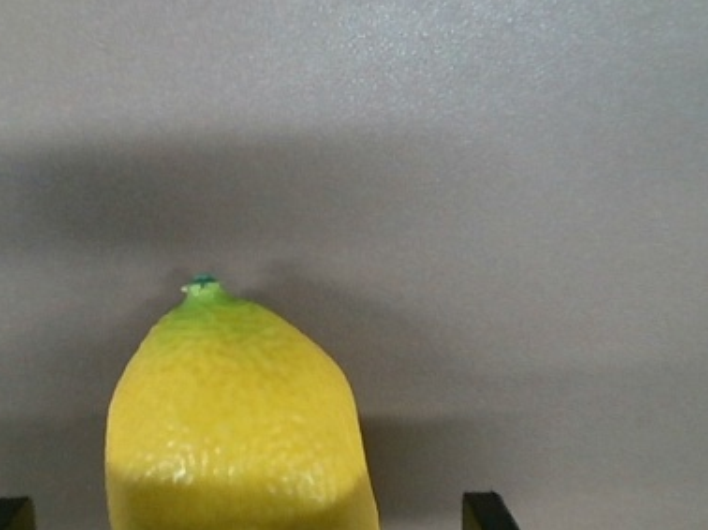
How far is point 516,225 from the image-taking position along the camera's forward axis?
0.626 ft

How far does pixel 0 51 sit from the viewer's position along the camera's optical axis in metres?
0.172

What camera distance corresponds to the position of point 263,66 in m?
0.177

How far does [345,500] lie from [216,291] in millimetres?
59

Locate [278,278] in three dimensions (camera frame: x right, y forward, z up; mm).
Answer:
(-20, 190, -3)

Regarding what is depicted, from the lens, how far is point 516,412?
0.203 m

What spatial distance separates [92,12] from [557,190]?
0.125 m

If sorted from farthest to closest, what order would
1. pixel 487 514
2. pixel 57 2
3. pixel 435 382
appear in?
pixel 435 382, pixel 57 2, pixel 487 514

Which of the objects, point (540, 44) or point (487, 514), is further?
point (540, 44)

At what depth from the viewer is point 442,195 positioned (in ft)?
0.616

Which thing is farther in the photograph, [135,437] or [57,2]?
[57,2]

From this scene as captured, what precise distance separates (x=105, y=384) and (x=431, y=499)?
96 mm

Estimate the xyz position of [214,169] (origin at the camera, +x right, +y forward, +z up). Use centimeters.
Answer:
(-3.6, 18.2, 2.4)

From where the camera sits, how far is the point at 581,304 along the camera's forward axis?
7.74 inches

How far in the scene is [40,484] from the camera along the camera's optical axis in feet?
0.652

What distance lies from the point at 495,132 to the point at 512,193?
16mm

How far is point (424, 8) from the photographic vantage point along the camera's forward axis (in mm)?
177
